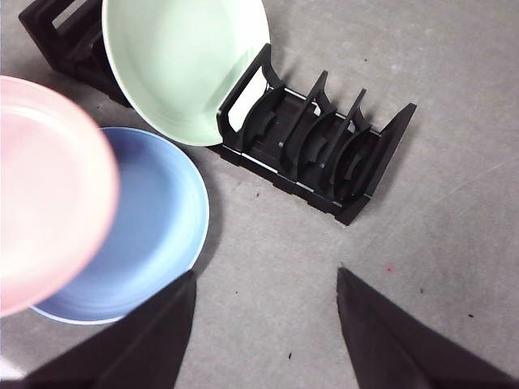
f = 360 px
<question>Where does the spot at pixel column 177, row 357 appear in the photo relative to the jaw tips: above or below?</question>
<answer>Below</answer>
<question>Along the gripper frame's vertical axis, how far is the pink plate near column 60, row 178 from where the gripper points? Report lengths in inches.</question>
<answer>Down by 1.4 in</answer>
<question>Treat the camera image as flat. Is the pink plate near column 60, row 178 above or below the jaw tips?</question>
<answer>Above</answer>
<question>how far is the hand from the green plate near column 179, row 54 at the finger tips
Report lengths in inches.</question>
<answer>12.5 in</answer>
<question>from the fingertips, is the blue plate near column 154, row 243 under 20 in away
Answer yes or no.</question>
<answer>Yes</answer>
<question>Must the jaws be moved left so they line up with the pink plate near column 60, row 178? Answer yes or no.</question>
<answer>Yes</answer>
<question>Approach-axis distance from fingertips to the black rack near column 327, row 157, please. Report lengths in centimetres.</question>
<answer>22.2 cm</answer>
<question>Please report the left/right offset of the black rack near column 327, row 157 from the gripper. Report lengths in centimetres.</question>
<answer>Right by 5.6 cm</answer>
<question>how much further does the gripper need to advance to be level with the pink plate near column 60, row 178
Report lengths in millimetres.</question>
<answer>207 mm</answer>
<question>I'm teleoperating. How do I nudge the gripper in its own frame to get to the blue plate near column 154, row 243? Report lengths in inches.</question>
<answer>Left by 4.4 in, down by 4.3 in, forward by 8.7 in</answer>
